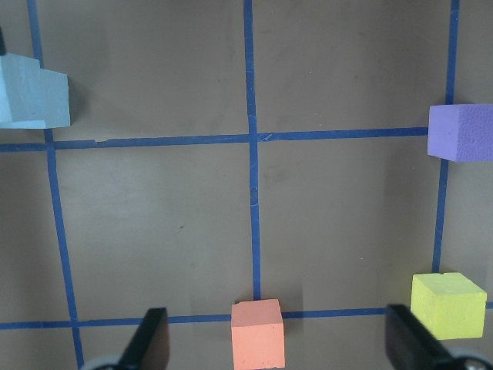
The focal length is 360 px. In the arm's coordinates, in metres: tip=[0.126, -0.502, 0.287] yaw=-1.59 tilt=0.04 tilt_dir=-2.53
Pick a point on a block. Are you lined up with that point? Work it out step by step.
Block: pixel (447, 302)
Spot straight below the gripper: (253, 201)
Offset right in the image ≈ 0.219 m
Offset up in the image ≈ -0.117 m
Image right, in the arm's axes = (cos(yaw), sin(yaw)) = (cos(-1.59), sin(-1.59)) = (-0.019, -1.000)
Image up, in the arm's axes = (-sin(yaw), cos(yaw)) = (1.000, -0.019)
Move = offset right × image right + offset up × image up = 0.219 × (-0.019, -1.000) + (-0.117) × (1.000, -0.019) = (-0.121, -0.217) m
Goal = tip + move = (0.126, -0.502) + (-0.121, -0.217) = (0.005, -0.719) m
Length of the move = √((-0.121)² + (-0.217)²) = 0.248 m
Lined up (within 0.02 m)? 0.248 ≥ 0.02, so no
